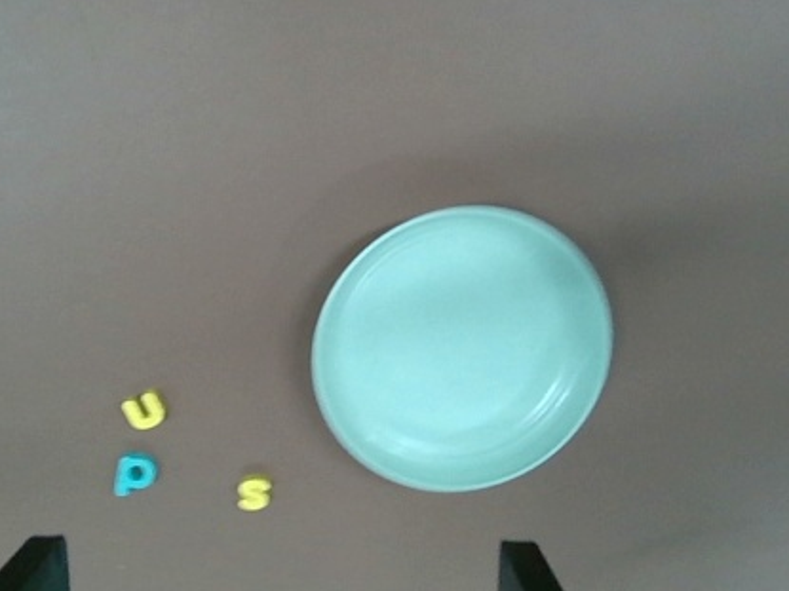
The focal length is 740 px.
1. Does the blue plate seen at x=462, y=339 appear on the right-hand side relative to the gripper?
Yes.
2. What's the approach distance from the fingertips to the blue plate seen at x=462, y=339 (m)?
Around 0.339 m.
